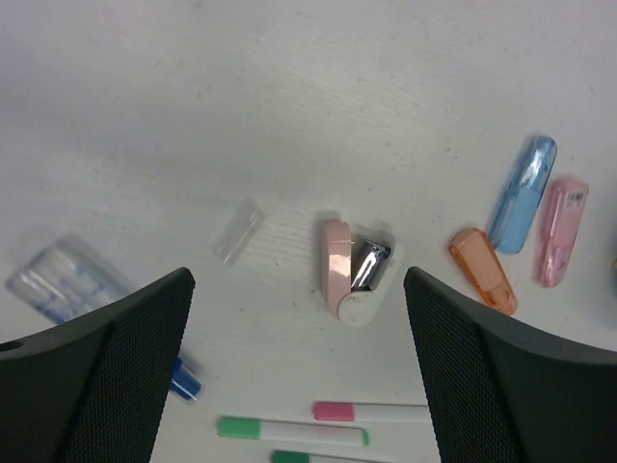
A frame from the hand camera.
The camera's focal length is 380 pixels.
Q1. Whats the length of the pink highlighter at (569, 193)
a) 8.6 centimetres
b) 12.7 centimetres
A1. a

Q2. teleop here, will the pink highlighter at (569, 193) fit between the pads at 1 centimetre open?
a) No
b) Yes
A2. a

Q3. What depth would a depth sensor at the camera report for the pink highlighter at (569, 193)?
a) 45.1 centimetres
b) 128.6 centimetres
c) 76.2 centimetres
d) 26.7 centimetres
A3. d

